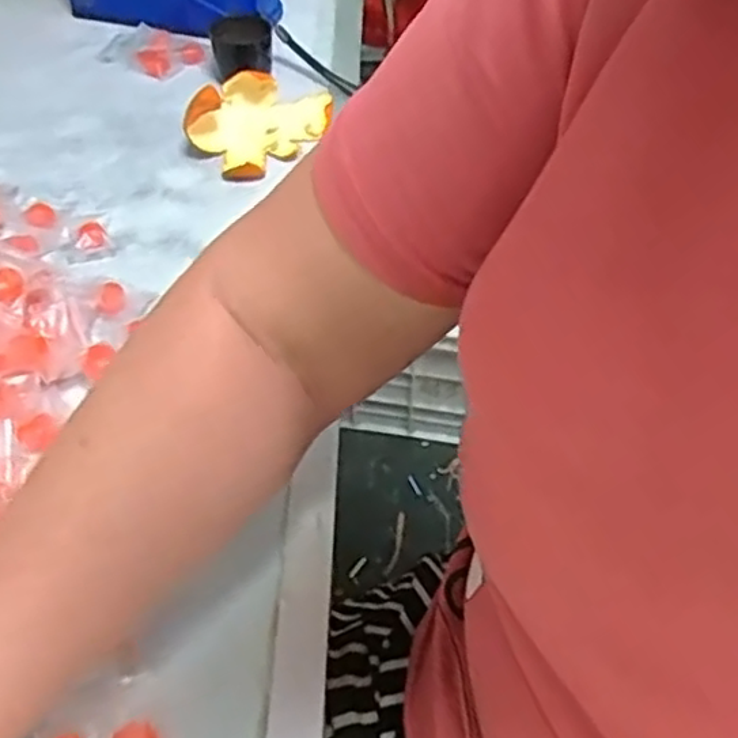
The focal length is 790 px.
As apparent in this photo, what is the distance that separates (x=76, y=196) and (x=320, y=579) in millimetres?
363

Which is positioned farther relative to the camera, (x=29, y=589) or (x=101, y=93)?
(x=101, y=93)

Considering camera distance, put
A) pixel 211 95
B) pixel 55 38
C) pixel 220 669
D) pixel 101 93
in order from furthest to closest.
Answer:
1. pixel 55 38
2. pixel 101 93
3. pixel 211 95
4. pixel 220 669

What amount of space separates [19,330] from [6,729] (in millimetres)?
252

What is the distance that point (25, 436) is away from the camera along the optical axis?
0.441m

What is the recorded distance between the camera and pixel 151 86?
70.1cm

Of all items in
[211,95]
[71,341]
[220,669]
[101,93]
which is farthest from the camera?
[101,93]

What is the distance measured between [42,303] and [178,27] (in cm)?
41.4

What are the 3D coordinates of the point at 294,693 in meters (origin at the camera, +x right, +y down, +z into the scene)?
(-0.034, 0.148, 0.367)

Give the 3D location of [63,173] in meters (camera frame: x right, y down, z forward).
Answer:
(-0.240, -0.154, 0.612)

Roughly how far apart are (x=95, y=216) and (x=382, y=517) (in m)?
0.693

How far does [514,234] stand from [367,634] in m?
0.310

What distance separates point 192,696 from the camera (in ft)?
1.191

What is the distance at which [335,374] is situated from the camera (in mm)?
325

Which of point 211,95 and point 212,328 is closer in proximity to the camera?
point 212,328

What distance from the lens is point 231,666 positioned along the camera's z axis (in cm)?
37.3

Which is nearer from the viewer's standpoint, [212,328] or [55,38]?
[212,328]

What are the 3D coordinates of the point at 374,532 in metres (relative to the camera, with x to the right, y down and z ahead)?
(0.007, 0.229, 1.123)

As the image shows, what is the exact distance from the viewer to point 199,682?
36.7cm

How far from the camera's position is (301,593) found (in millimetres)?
395

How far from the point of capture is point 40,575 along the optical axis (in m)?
0.275

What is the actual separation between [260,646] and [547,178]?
0.269 metres

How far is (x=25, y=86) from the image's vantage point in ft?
2.332
